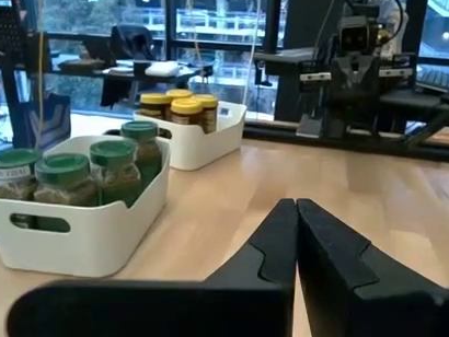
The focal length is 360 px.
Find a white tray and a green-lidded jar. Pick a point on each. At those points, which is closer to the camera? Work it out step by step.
White tray: pixel (89, 253), depth ≈ 32.1 cm
Green-lidded jar: pixel (140, 131), depth ≈ 42.2 cm
Comparison: 32.1 < 42.2
Answer: white tray
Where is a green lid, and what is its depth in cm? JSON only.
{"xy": [111, 151], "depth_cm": 35.4}
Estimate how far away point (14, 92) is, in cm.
249.5
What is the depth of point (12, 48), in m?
2.056
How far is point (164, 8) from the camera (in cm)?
349.5
